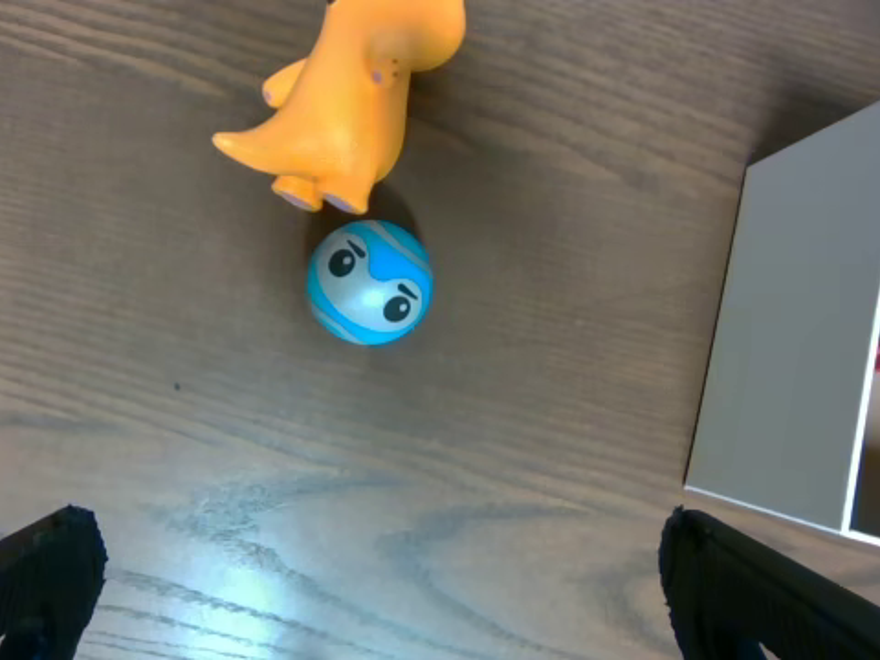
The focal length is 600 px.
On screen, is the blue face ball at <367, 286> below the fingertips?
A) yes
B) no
B
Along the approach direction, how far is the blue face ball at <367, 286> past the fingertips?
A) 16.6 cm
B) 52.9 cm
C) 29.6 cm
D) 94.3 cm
A
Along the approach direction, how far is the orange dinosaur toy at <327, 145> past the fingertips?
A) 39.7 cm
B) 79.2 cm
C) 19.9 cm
C
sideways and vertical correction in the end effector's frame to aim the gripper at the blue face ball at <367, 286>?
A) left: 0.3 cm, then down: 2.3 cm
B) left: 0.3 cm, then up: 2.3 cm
A
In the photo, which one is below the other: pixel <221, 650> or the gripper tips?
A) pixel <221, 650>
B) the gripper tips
A
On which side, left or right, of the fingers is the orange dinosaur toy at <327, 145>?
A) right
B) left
B
